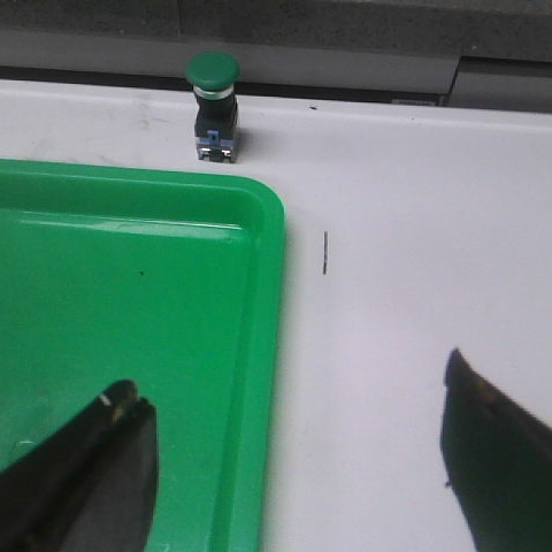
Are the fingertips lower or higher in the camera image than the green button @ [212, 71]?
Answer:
lower
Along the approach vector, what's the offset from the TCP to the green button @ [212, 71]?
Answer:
31.9 cm
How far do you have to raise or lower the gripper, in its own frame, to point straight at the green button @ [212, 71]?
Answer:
5.6 cm up
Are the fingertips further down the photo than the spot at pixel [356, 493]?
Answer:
no
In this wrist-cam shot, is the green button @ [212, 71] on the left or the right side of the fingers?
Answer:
left
